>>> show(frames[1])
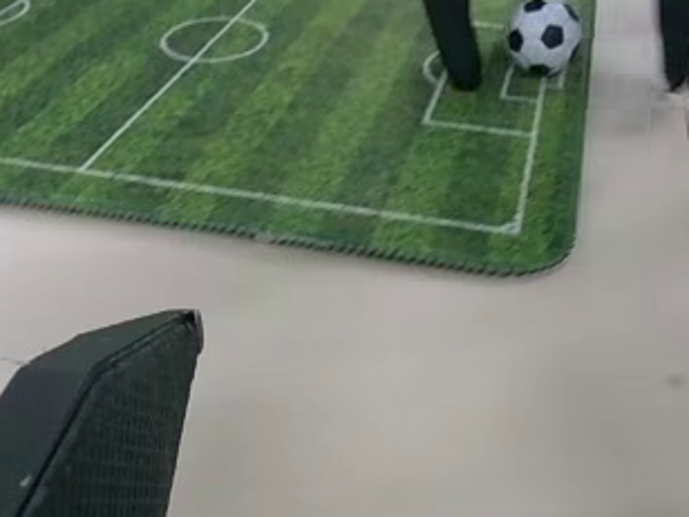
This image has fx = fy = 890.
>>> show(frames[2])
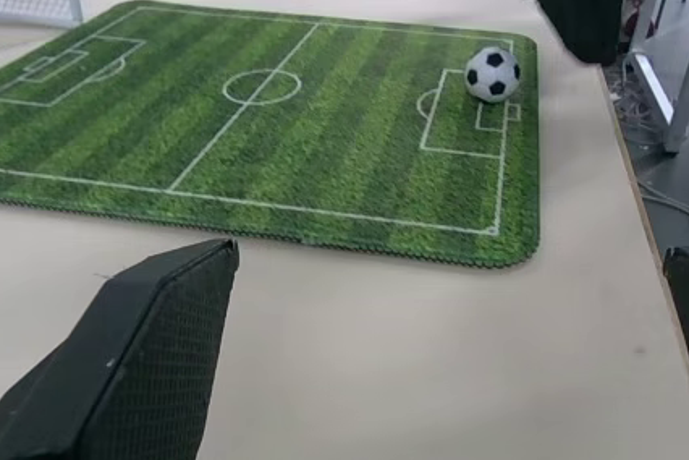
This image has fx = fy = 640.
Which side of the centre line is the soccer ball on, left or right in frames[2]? Right
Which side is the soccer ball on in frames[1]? Right
